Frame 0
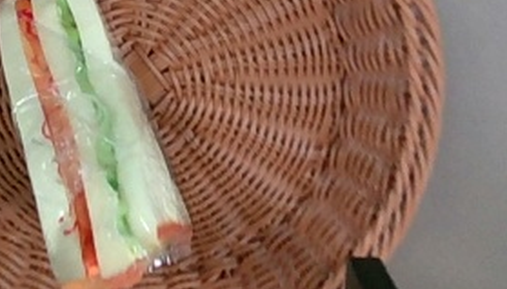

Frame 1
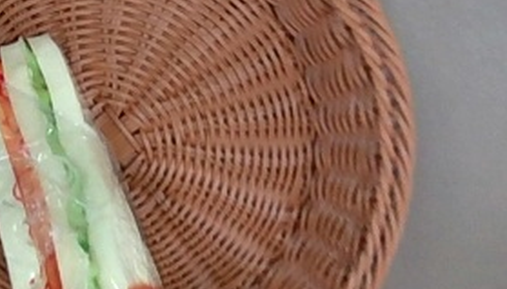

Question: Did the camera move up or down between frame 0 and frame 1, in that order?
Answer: up

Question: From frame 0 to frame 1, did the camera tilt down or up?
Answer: up

